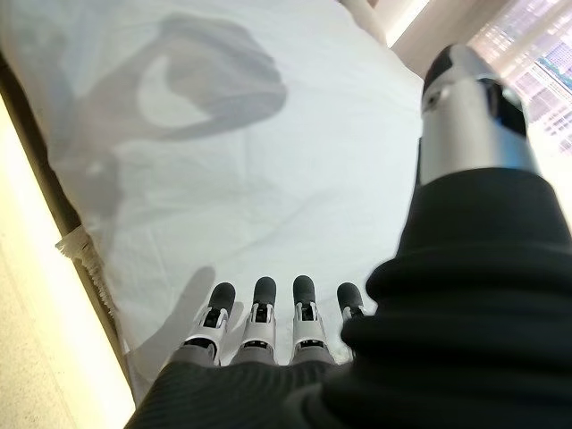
Input: Estimate, in the real 3D scene, the distance from the point at (194, 191) to the point at (113, 189).
Output: 82 millimetres
Input: Camera distance of the point at (150, 191)?
Output: 287 millimetres
Input: Work out how far the point at (260, 206) is from the camera's viewpoint.
Output: 299 millimetres
Input: The point at (400, 193) further away than the point at (113, 189)?
Output: yes
